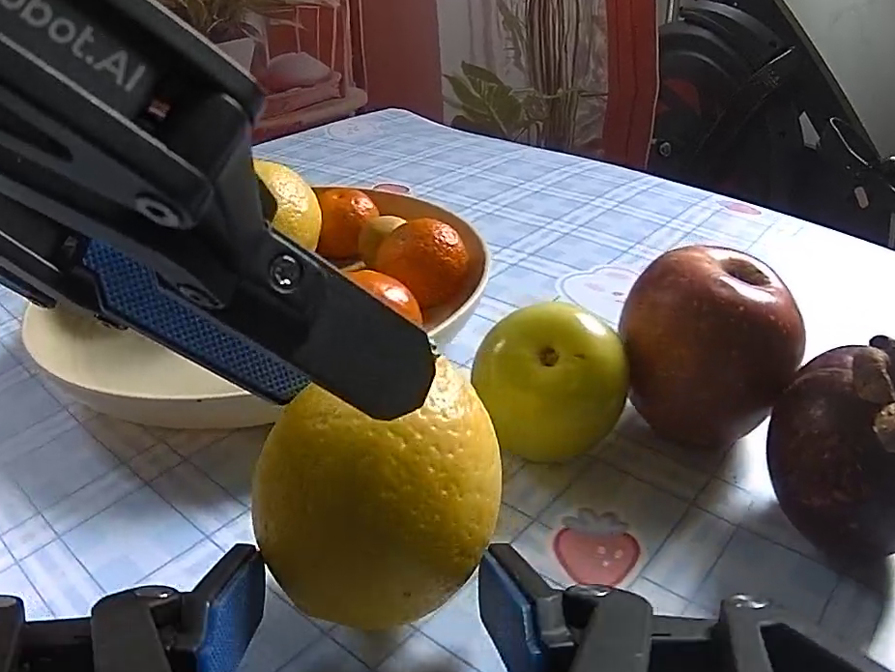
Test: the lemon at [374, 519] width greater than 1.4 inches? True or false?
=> true
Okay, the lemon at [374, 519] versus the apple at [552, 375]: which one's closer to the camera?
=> the lemon
